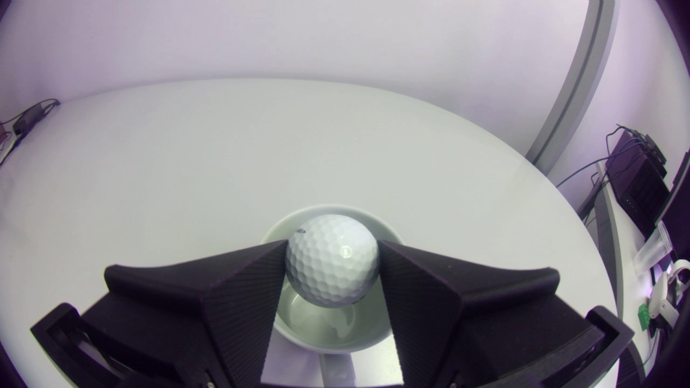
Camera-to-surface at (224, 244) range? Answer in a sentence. From where the picture was taken, the surface at (224, 244) is about 0.218m away.
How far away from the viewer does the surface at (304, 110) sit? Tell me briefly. The surface at (304, 110) appears at a camera distance of 0.411m.
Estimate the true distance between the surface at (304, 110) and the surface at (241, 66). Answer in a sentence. Between the surface at (304, 110) and the surface at (241, 66), the distance is 0.238m.
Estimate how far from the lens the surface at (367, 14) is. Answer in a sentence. Seen from the camera, the surface at (367, 14) lies at a depth of 0.422m.
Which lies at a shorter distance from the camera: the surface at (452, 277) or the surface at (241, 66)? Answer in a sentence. Weighing the surface at (452, 277) against the surface at (241, 66) for camera distance, the nearer is the surface at (452, 277).
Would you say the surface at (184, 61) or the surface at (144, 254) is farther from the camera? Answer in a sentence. In this photo, of the surface at (184, 61) and the surface at (144, 254), the more distant one is the surface at (184, 61).
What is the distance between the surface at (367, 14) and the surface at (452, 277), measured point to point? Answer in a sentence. Going straight from the surface at (367, 14) to the surface at (452, 277) covers 0.519m.
